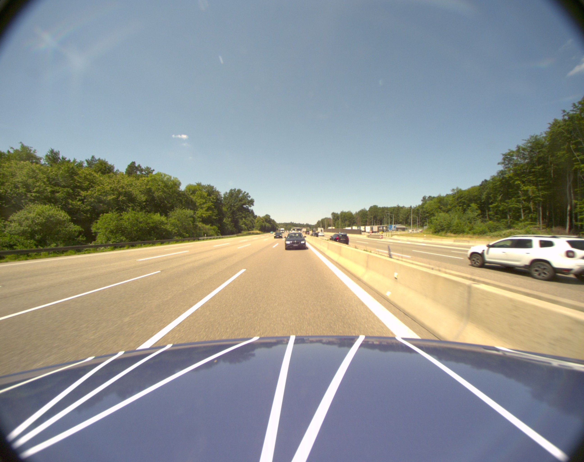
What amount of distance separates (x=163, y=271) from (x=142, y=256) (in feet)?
30.4

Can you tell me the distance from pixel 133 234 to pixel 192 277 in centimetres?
3171

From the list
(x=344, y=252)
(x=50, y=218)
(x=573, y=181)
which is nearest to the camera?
(x=344, y=252)

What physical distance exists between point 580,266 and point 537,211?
86123 millimetres

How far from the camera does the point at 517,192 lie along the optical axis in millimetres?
67098

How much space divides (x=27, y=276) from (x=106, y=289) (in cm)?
634

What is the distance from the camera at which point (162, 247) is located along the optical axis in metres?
26.5

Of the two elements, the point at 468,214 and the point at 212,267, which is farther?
the point at 468,214

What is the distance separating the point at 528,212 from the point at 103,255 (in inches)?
4085

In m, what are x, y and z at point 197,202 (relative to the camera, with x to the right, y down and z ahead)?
(-31.59, -9.98, 67.67)

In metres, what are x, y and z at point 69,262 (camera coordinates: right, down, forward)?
(-14.67, 1.93, 13.44)

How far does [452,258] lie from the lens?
571 inches

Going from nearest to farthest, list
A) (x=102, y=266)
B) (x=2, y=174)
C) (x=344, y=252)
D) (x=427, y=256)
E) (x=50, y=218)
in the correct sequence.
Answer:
(x=344, y=252)
(x=102, y=266)
(x=427, y=256)
(x=50, y=218)
(x=2, y=174)

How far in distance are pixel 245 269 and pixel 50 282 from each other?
7.05 m

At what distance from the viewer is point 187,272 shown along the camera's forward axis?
29.1ft

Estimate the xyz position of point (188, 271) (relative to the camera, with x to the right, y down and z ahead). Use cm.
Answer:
(-467, 171, 911)

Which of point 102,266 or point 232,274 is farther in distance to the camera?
point 102,266

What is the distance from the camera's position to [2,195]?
80.7 ft

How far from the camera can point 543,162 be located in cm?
5966

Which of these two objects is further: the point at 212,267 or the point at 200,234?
the point at 200,234

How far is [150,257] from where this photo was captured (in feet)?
48.8

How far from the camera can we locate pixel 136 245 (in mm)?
26219

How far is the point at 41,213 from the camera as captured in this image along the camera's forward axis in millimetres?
20473
